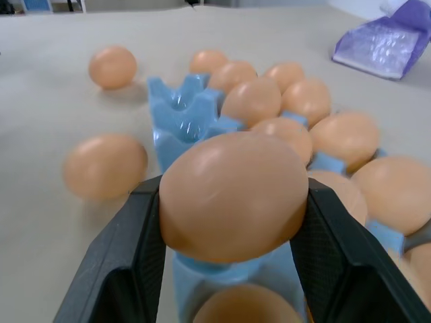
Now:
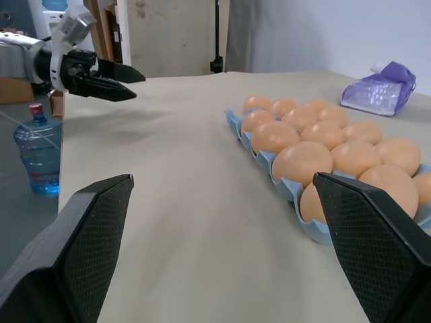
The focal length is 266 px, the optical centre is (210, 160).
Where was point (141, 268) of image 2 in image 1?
out of view
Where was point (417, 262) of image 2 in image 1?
on the gripper
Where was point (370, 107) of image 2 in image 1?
[370, 65]
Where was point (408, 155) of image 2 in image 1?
[420, 195]
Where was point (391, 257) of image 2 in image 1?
on the gripper
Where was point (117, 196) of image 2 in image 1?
on the gripper
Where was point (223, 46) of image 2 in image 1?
out of view
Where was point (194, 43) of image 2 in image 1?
out of view
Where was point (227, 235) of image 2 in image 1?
out of view
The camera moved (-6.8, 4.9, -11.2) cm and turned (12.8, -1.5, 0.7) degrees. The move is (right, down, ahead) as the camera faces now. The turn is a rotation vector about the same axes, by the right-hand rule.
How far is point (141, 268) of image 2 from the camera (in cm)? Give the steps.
In image 1: out of view, so can't triangulate
Depth by eye ≈ 17.0 cm
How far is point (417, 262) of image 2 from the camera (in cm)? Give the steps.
In image 1: it moves with the camera, so can't triangulate
Depth by eye ≈ 5.5 cm
